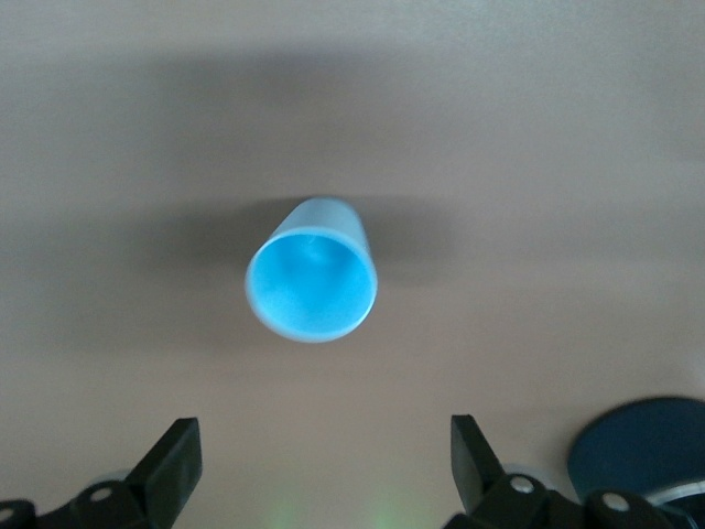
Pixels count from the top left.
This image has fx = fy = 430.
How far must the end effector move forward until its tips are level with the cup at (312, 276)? 16.2 centimeters more.
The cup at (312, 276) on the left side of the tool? yes
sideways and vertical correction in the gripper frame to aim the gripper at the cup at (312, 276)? The gripper should go 2.0 centimeters left and 3.4 centimeters up.
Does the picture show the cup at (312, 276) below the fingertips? No.
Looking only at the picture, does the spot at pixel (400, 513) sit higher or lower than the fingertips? The spot at pixel (400, 513) is lower in the picture.
